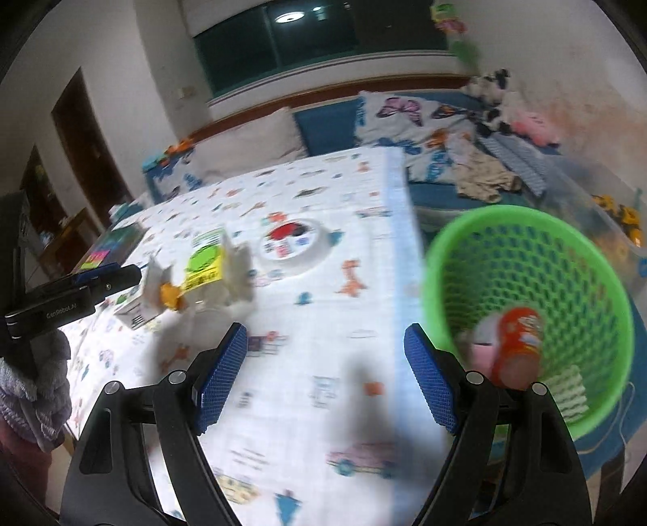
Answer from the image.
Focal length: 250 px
> depth from camera for the point at 252,367
I need it in cm.
Close to 20.1 centimeters.
> Find a carton. Give the pixel, then the depth in cm.
204,263, 26.0 centimeters
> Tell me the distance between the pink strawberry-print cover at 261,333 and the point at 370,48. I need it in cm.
The camera can't see the pink strawberry-print cover from here.
> Please give distance of the point at 503,289 from the point at 296,349. I need it in cm.
Close to 31.9 centimeters.
